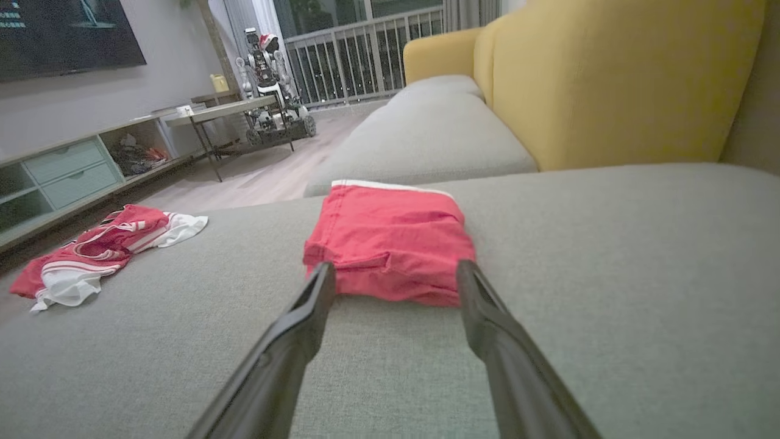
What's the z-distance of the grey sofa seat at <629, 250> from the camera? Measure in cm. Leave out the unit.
26.8
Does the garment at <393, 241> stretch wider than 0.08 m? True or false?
true
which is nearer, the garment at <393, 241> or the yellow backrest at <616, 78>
garment
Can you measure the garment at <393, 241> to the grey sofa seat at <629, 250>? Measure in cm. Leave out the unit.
21.4
